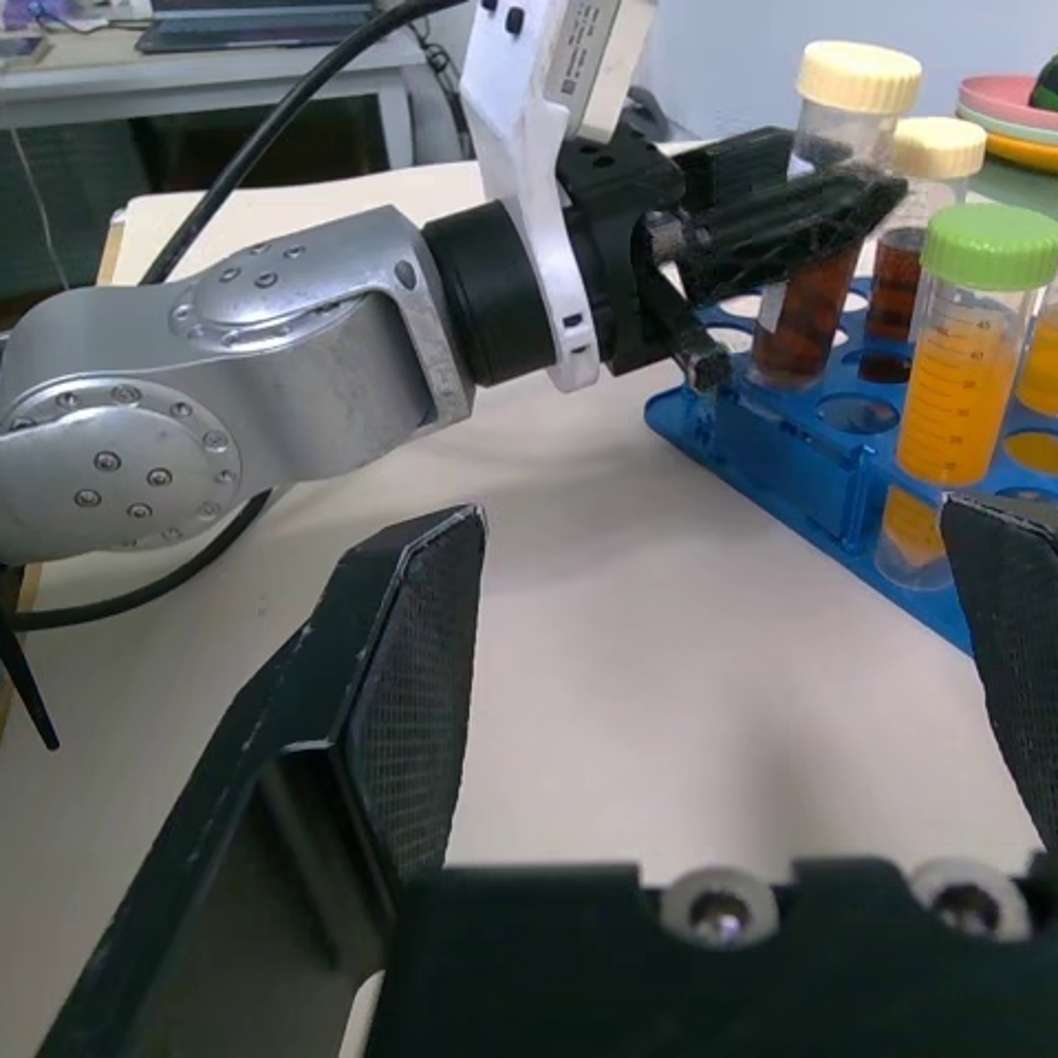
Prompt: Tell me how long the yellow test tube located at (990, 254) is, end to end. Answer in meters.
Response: 0.076 meters

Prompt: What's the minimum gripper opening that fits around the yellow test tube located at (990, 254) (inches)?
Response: 1.1 inches

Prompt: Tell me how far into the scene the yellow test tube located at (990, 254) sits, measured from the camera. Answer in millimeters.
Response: 210 millimeters

